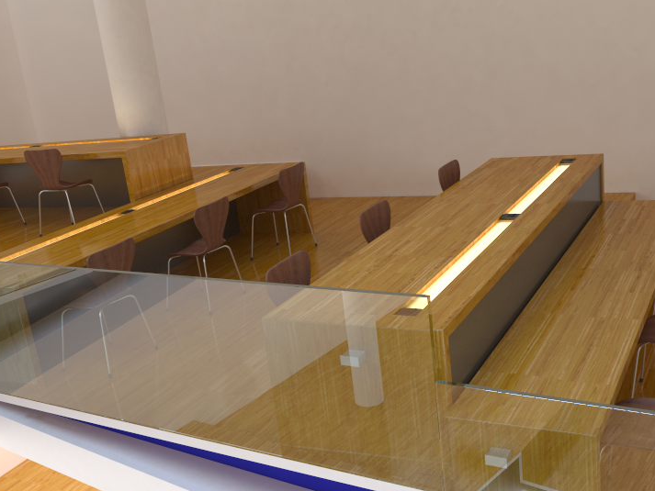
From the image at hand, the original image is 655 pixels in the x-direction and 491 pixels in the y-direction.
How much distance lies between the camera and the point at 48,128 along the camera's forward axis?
9788 mm

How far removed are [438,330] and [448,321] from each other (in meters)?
0.08

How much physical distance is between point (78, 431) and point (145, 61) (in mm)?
3704

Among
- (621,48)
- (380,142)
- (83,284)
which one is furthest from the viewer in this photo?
(380,142)

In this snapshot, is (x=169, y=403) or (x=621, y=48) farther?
(x=621, y=48)

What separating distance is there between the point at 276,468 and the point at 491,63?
4.63 meters

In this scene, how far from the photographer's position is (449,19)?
7.24m

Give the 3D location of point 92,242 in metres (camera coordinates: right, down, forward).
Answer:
(-1.44, -0.02, 4.93)

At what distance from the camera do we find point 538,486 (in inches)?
108

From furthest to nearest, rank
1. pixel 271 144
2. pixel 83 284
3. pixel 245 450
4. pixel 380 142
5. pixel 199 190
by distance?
pixel 271 144 → pixel 380 142 → pixel 199 190 → pixel 83 284 → pixel 245 450

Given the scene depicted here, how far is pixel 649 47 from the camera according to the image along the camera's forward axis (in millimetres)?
6602

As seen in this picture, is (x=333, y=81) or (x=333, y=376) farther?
(x=333, y=81)

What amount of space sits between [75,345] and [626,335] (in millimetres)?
2503

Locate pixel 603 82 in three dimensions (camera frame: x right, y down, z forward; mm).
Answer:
(2233, -1323, 6824)

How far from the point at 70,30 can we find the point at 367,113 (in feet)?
12.3

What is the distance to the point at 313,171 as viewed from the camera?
326 inches

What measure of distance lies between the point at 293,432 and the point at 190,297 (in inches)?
27.6

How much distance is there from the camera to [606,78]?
6803 mm

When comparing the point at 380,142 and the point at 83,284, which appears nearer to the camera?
the point at 83,284

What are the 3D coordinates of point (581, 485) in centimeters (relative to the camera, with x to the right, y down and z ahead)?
(83, 78, 267)

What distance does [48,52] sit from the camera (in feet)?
31.0

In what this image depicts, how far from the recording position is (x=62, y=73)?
9.43m

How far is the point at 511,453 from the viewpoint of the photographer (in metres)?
2.77
